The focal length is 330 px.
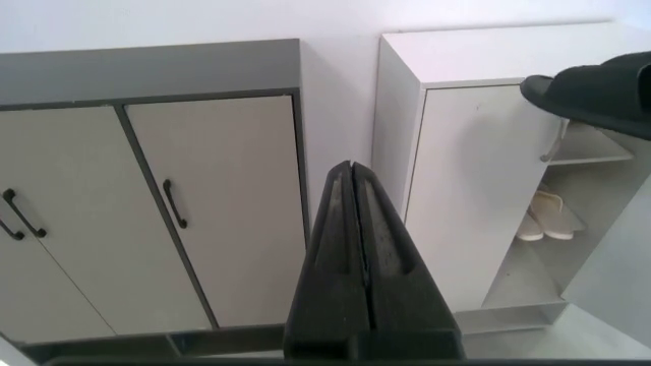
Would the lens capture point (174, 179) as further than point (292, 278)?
No

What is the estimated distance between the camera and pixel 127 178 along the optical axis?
24.92 inches

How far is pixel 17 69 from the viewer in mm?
672

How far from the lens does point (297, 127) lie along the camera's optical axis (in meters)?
0.594

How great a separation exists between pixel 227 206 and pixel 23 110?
1.208ft

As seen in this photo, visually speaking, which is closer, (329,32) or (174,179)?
(174,179)

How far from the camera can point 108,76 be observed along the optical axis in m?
0.626

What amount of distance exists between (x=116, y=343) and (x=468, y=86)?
120.0 centimetres

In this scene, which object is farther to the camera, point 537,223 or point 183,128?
point 537,223

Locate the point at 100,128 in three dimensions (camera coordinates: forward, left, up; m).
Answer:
(0.566, 0.387, 0.100)

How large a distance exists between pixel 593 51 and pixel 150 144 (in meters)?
0.877

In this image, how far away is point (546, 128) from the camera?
2.070 feet

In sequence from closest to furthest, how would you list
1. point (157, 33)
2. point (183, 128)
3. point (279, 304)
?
1. point (183, 128)
2. point (157, 33)
3. point (279, 304)

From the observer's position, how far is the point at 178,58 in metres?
0.707

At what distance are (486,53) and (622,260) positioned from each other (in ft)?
2.203

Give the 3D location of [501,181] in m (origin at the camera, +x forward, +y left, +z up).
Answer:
(0.707, -0.376, 0.012)

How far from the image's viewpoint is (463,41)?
731 mm

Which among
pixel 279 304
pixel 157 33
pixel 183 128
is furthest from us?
pixel 279 304

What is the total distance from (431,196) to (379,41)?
0.402m

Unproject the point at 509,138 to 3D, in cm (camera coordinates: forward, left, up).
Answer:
(63.8, -35.3, 9.3)

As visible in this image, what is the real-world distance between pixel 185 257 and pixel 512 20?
3.191 ft

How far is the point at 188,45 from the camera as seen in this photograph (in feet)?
2.572

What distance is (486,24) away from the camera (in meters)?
0.806
